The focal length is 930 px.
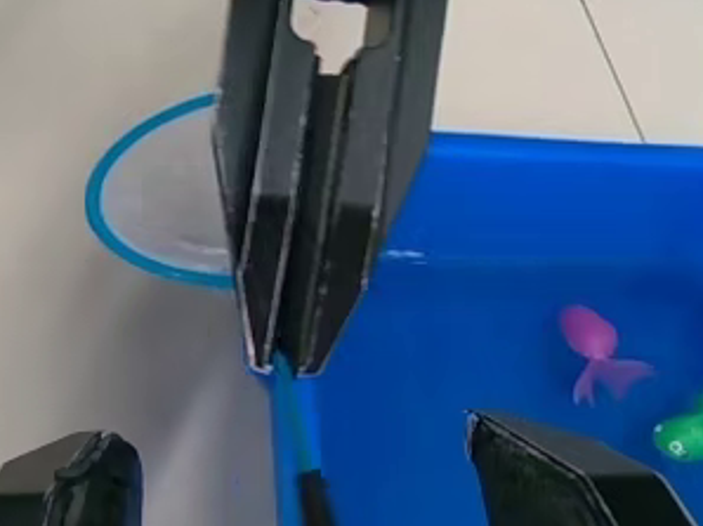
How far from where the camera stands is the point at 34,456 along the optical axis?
0.080m

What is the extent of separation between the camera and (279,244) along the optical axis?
14.6cm

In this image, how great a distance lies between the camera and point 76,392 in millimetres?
300

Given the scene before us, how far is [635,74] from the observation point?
462 millimetres

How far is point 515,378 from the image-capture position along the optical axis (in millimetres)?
324

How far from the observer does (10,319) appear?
31.5 centimetres

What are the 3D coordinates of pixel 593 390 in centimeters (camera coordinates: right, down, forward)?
(8.2, 4.4, 32.3)

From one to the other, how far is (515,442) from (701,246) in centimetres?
28.7

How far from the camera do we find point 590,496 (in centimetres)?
7.4

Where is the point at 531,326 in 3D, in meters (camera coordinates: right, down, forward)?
(0.064, 0.023, 0.339)

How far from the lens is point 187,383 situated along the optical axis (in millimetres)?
308

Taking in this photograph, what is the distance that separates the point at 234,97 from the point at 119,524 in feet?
0.322

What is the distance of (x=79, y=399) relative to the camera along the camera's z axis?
0.299 m

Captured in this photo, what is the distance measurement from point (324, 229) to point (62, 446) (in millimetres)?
70

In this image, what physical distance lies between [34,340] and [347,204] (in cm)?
20.1

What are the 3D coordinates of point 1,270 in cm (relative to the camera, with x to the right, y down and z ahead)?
(-12.8, 0.2, 32.7)
